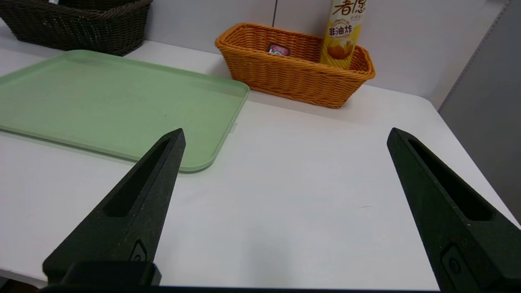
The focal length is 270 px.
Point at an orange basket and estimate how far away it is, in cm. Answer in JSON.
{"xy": [292, 76], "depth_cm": 48.0}
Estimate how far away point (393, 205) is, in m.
0.332
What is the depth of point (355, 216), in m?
0.309
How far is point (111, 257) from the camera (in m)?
0.060
